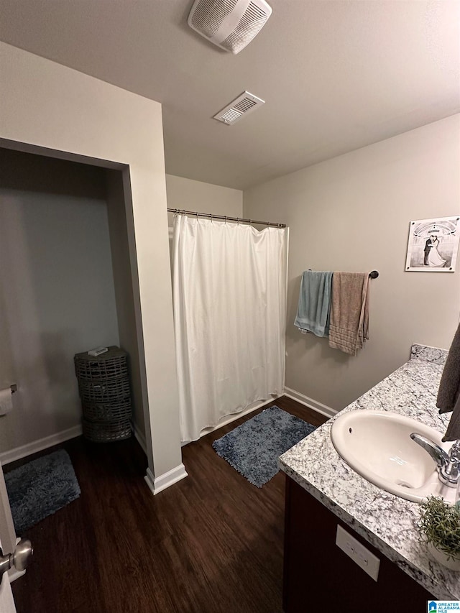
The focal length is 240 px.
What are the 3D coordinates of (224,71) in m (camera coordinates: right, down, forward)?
(-0.03, -1.13, 1.13)

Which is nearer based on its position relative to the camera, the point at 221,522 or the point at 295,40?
the point at 295,40

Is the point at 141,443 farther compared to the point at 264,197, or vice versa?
the point at 264,197

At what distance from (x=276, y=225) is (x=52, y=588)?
9.47ft

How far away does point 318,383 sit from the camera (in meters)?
2.43

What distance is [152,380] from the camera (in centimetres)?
151

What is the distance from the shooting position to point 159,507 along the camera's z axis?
151 centimetres

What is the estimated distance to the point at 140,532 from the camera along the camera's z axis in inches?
53.8

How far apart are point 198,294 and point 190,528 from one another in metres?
1.53

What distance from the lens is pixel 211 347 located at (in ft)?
6.82

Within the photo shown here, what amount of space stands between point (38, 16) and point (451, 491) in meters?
2.15

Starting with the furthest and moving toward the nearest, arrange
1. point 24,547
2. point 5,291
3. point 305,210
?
point 305,210, point 5,291, point 24,547

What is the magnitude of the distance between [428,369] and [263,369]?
1397 millimetres

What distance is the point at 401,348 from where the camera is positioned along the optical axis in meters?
1.82

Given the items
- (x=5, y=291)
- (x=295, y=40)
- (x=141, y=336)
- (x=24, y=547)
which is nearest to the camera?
(x=24, y=547)

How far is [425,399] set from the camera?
1161mm

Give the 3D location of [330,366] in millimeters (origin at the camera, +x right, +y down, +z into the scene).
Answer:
(985, 589, 2297)

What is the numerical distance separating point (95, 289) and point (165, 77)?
1702 mm

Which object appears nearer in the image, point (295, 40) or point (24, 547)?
point (24, 547)

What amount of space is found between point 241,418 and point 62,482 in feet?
4.88

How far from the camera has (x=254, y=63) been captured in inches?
42.9

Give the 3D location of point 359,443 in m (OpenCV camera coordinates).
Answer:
(0.55, 0.58, 1.00)

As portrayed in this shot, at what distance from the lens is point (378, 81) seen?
1.20 meters
